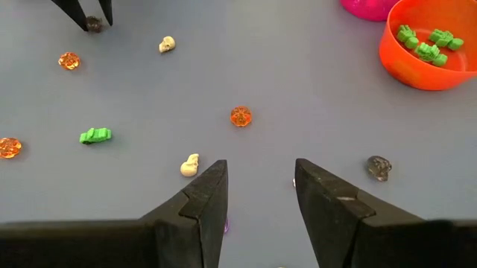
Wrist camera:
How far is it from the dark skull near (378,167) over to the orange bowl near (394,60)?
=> around 12.6 centimetres
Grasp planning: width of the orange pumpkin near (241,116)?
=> around 2.3 centimetres
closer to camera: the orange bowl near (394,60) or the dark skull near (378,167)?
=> the dark skull
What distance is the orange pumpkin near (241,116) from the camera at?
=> around 26.5 centimetres
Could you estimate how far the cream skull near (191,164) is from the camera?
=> around 24.0 centimetres
